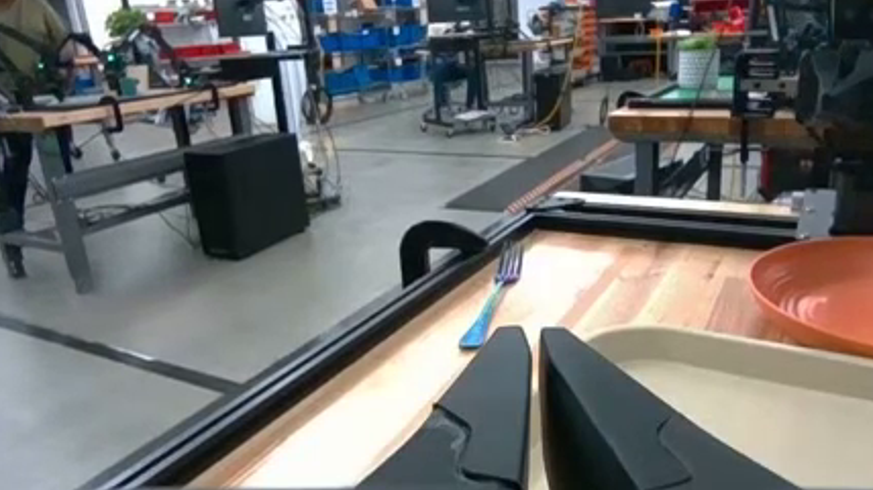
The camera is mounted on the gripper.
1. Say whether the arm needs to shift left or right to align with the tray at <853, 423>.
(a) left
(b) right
(b)
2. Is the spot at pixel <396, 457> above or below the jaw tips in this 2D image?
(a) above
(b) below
(b)
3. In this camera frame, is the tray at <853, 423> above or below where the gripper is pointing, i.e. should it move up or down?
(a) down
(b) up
(a)
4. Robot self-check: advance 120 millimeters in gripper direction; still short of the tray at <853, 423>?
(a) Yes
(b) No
(a)
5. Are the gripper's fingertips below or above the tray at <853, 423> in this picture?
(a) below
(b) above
(b)
